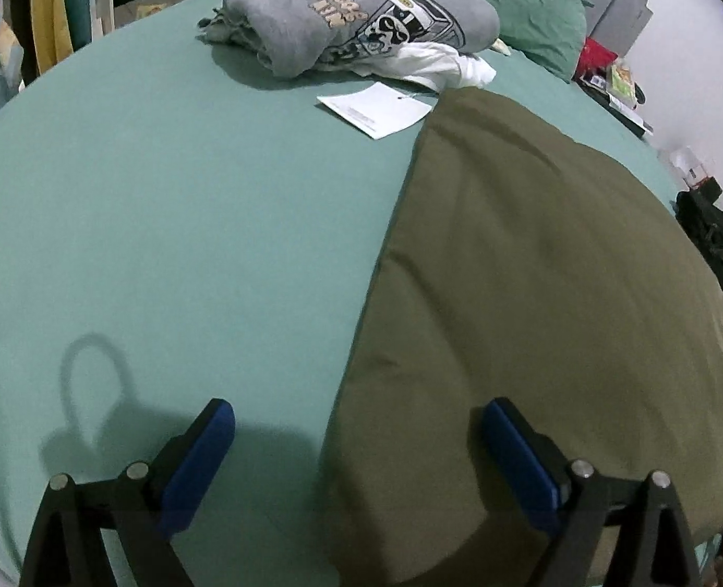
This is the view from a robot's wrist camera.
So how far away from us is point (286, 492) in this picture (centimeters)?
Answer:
roughly 10.4 cm
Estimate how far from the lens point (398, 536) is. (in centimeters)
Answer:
roughly 8.9 cm
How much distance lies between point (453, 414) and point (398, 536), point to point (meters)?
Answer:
roughly 0.053 m
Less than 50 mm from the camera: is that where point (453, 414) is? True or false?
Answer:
false
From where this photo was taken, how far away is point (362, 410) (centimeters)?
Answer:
roughly 12.1 cm
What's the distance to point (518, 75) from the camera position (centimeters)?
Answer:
roughly 50.2 cm
